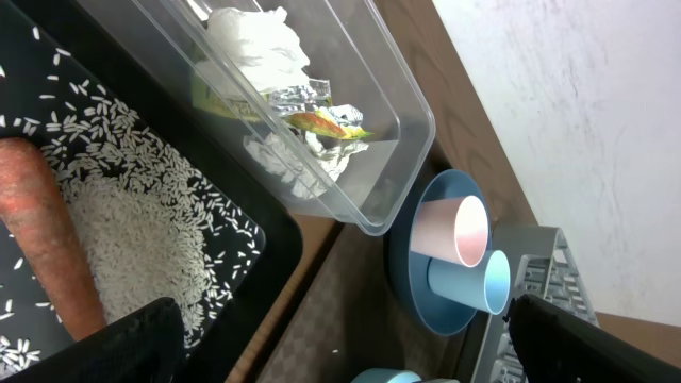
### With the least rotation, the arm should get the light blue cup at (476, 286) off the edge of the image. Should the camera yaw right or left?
Left

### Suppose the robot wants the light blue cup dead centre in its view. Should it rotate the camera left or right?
Right

